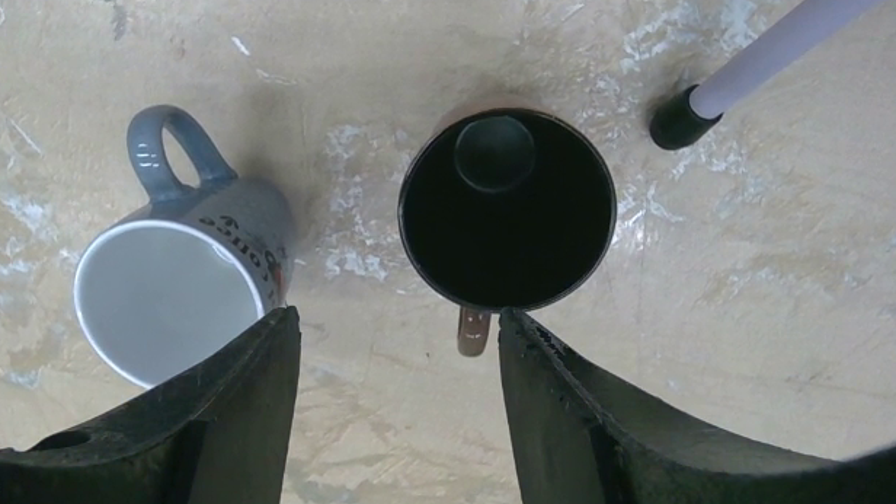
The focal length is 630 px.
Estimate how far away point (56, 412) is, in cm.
35.4
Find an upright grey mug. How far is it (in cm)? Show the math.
Location: (175, 278)
Opposite edges: (109, 229), (284, 292)
Size in the image = √((284 - 109)² + (292 - 229)²) = 186 px
Physical size ≈ 6.2 cm
Distance from the camera = focal length × physical size / size in the image = 630 × 6.2 / 186 = 21.0 cm
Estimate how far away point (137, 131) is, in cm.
21.4
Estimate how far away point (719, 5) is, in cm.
24.5
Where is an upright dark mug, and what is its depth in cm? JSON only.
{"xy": [505, 209], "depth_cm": 27.2}
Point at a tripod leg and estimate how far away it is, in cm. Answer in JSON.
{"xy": [793, 16], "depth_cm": 19.0}
